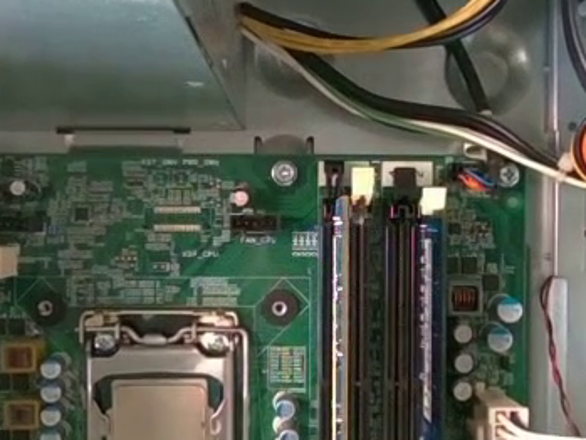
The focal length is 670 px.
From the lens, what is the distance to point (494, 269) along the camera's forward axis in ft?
0.710

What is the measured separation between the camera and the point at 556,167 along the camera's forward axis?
0.667ft

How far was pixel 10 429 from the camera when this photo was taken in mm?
213

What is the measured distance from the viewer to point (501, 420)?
0.629 feet

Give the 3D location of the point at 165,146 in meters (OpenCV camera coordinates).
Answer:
(-0.042, -0.024, 0.221)

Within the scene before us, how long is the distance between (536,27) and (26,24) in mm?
180

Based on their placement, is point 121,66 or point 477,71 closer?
point 121,66

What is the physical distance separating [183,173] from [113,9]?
123 mm

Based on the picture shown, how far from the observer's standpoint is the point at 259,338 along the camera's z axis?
0.215 metres

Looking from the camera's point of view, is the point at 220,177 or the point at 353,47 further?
the point at 220,177

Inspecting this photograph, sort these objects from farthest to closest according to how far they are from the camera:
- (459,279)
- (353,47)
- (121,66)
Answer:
(459,279) > (353,47) > (121,66)

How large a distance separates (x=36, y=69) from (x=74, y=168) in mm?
85

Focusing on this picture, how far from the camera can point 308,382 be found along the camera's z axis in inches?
8.49

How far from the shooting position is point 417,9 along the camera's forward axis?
22.7 centimetres

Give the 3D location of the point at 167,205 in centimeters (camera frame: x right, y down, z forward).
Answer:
(-4.1, -0.5, 21.6)

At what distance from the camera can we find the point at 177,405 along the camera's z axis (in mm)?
209

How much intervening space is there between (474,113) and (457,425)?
0.100 metres

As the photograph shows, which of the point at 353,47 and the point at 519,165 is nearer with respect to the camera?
the point at 353,47

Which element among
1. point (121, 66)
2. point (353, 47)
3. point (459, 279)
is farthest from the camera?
point (459, 279)

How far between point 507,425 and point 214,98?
0.124 metres

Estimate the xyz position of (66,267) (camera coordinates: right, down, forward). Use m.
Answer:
(-0.073, 0.015, 0.215)

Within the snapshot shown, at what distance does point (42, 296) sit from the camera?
0.215 metres

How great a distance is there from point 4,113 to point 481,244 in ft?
0.496
